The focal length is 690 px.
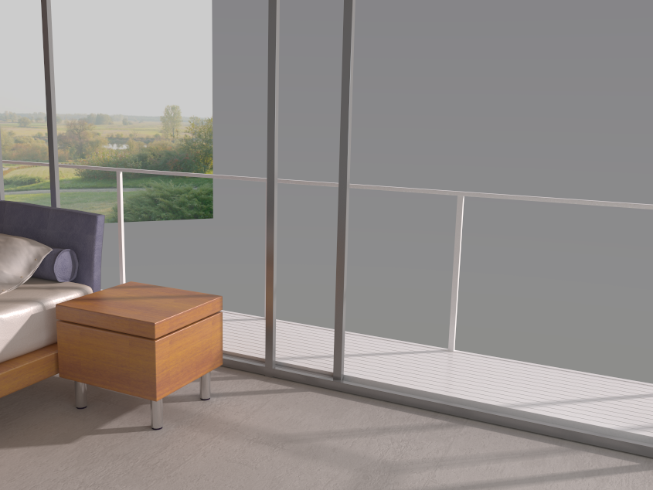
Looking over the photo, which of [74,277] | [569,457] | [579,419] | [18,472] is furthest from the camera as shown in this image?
[74,277]

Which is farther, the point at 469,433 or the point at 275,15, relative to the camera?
the point at 275,15

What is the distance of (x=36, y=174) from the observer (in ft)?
73.1

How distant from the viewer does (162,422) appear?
333 centimetres

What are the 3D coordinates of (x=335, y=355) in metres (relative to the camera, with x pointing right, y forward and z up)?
(0.05, 3.85, -0.62)

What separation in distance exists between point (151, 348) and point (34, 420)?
78 cm

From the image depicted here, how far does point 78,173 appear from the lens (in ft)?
74.9

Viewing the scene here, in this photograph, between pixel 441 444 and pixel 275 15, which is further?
pixel 275 15

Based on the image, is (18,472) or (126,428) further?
(126,428)

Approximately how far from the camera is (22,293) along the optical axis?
11.6 ft

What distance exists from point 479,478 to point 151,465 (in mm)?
1428

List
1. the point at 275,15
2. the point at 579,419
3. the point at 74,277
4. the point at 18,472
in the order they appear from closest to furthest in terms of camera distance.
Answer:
the point at 18,472 < the point at 579,419 < the point at 275,15 < the point at 74,277

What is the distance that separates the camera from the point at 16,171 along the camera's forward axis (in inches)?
866

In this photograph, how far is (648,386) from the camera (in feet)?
12.7

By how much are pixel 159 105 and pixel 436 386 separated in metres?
21.5

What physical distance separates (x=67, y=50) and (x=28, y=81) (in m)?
1.59

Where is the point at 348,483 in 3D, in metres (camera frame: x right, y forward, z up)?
(0.09, 2.90, -1.01)

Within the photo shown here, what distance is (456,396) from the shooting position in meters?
3.64

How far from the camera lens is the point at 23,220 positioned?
161 inches

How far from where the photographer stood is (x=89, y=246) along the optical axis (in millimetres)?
3875

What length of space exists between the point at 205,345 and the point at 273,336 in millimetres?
543

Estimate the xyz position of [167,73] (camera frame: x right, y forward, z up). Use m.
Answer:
(-5.49, 23.49, 5.93)

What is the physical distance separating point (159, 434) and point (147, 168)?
21.5 metres
